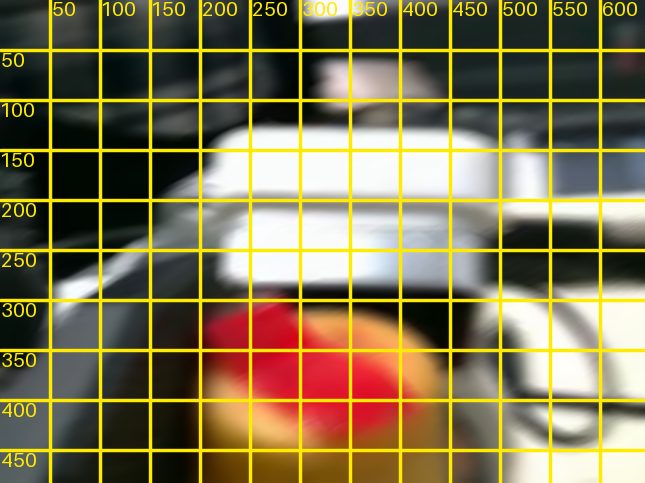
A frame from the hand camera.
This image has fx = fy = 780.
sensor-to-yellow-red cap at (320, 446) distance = 0.079m
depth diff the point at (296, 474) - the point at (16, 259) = -0.281m
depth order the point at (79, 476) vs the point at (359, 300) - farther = the point at (359, 300)
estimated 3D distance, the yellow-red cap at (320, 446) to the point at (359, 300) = 0.037m
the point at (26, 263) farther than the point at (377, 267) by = 0.255m
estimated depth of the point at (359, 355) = 0.090m
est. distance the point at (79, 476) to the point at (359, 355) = 0.034m
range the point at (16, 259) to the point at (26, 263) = 0.008m
